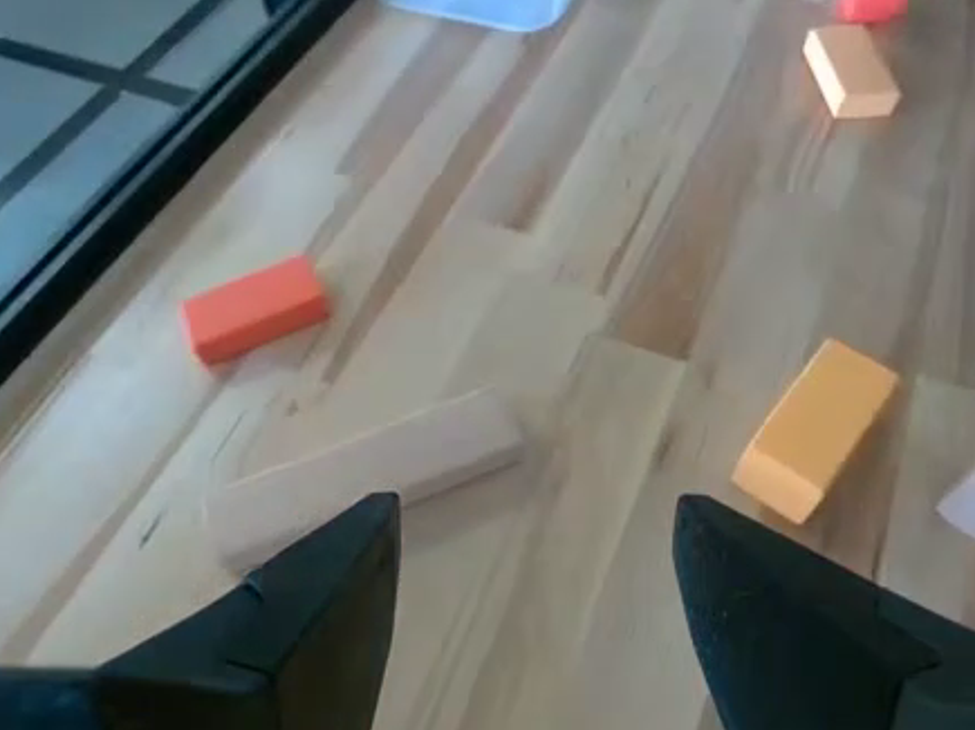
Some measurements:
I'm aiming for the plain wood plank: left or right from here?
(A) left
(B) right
(A)
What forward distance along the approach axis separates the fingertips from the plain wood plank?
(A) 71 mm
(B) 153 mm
(B)
